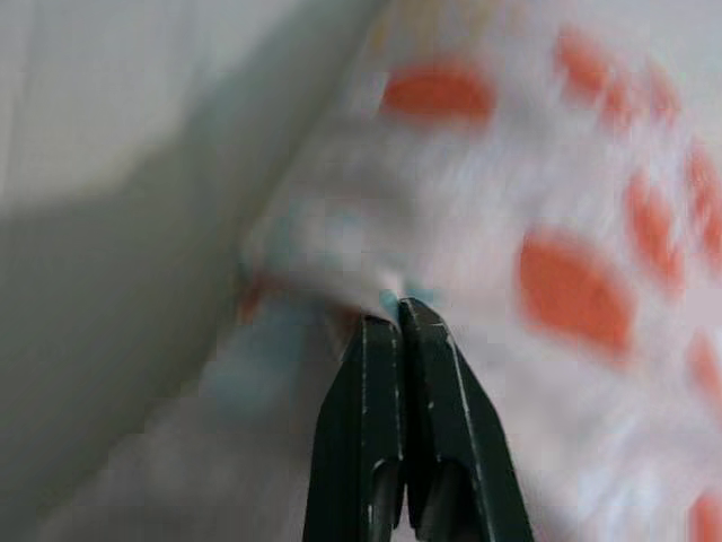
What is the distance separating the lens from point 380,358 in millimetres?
80

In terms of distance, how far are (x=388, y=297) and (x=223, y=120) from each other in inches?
6.60

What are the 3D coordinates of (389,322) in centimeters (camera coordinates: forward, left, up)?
(9.2, -0.6, -1.1)

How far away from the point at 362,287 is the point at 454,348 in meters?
0.03

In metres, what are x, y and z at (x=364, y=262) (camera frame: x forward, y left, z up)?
(0.105, -0.001, 0.001)

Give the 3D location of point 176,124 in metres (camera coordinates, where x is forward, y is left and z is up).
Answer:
(0.208, 0.084, 0.066)

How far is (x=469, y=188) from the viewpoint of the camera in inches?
5.08

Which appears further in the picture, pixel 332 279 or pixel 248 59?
pixel 248 59

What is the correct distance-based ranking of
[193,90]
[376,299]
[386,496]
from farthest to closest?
[193,90]
[376,299]
[386,496]

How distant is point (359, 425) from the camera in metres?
0.07

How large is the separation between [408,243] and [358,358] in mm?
43

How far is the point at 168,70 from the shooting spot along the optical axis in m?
0.22

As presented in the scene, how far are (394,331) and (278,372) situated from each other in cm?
3.2

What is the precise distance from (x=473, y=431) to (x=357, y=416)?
1.8 centimetres

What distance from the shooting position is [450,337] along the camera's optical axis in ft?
0.28

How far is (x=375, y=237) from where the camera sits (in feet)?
0.38

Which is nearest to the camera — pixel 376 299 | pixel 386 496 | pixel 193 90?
pixel 386 496

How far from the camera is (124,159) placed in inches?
7.34

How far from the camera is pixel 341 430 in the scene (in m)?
0.07

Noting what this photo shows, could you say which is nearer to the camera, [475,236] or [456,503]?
[456,503]

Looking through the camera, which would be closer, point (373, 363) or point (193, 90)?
point (373, 363)

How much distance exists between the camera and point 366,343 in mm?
82
